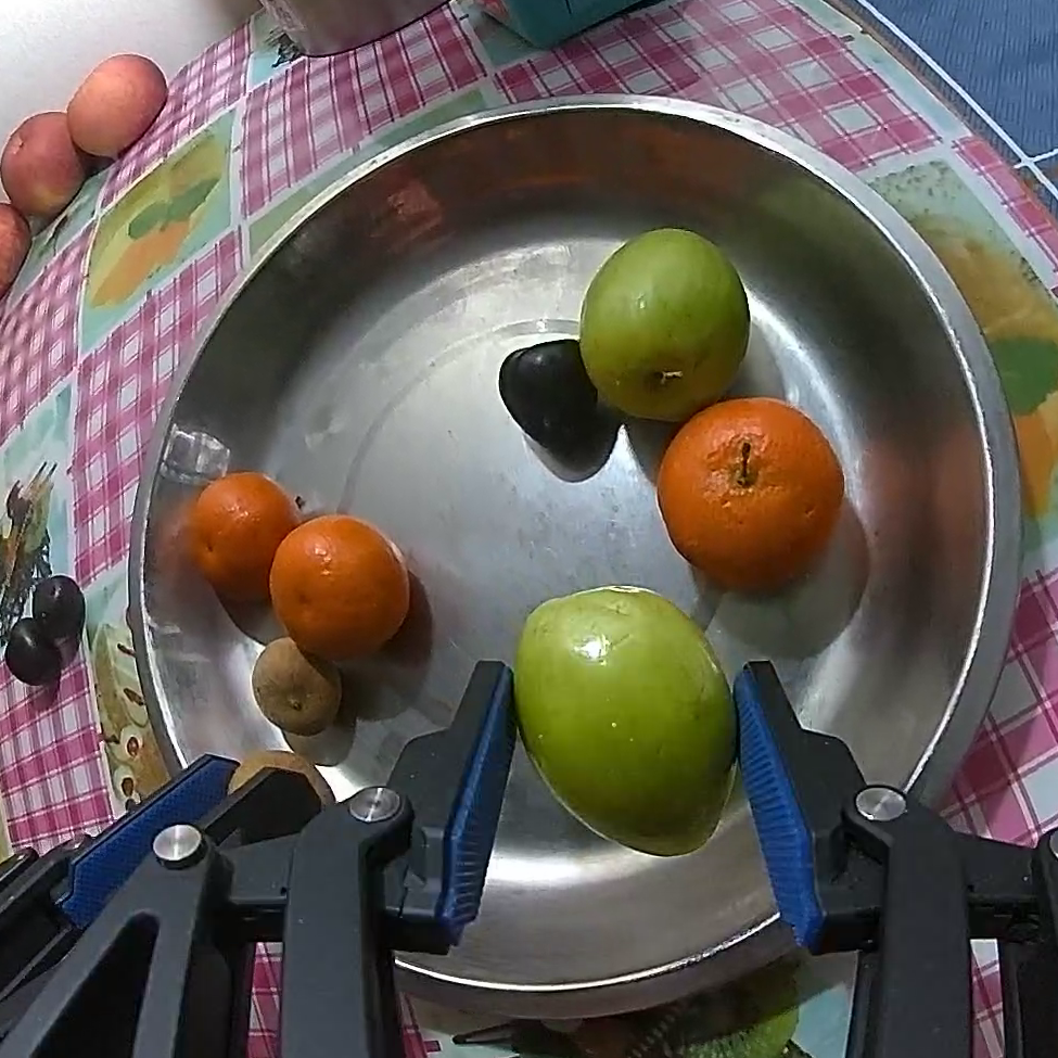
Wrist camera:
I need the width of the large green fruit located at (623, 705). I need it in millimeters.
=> 36
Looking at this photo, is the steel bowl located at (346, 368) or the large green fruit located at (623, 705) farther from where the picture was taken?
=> steel bowl
